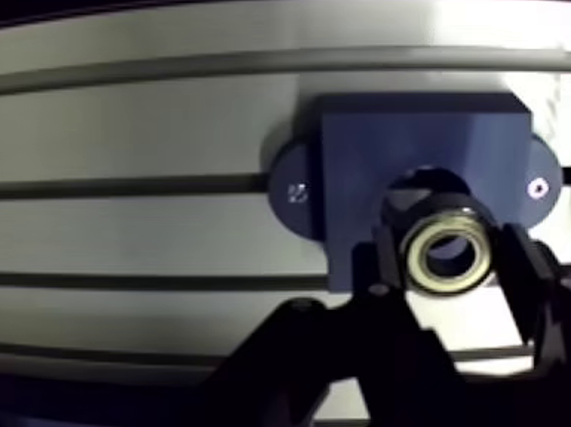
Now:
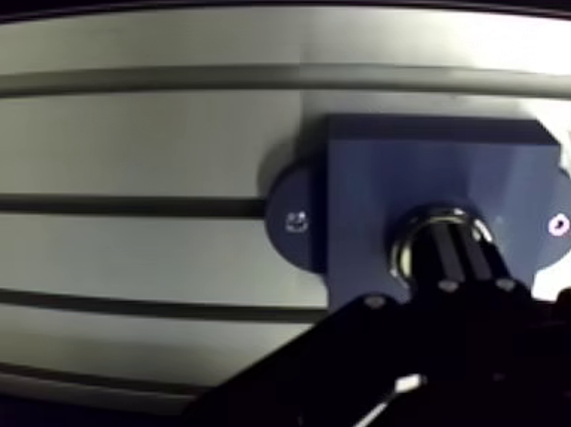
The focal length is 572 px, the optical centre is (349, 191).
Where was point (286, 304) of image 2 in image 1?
[291, 272]
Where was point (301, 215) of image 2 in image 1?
[301, 187]
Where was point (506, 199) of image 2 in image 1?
[485, 165]
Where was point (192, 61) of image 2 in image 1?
[195, 51]
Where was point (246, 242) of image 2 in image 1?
[251, 215]
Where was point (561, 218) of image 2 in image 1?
[539, 182]
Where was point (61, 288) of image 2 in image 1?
[81, 269]
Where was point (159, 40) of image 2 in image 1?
[164, 34]
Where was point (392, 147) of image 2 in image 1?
[380, 121]
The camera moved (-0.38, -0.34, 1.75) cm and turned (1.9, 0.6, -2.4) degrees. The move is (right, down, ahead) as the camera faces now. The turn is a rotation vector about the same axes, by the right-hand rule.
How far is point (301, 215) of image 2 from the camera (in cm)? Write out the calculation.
In image 1: (301, 187)
Lens distortion: small
Without the rotation = (301, 187) rotated by (-1.9, -0.6, 2.4) degrees = (295, 204)
Parallax in y = 204 - 215 = -11 px
Pixels from centre = 204 - 191 = 13 px
Depth = (focal length · move down - pixels from centre · move ahead) / parallax = (572 · (-0.34) - 13 · 1.75) / (-11) = (-194.48 - 22.75) / (-11) = -217.23 / (-11) = 19.7 cm
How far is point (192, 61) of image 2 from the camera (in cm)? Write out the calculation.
In image 1: (195, 51)
Lens distortion: too large to triangulate
Estimated depth ≈ 18.3 cm
